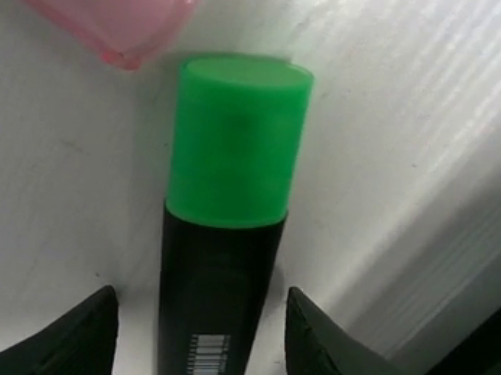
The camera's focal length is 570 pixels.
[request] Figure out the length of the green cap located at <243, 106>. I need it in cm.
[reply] 3.5 centimetres.
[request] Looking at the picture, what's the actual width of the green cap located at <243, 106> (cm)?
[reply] 2.5 centimetres.
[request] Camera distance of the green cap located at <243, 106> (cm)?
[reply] 10.5 centimetres.
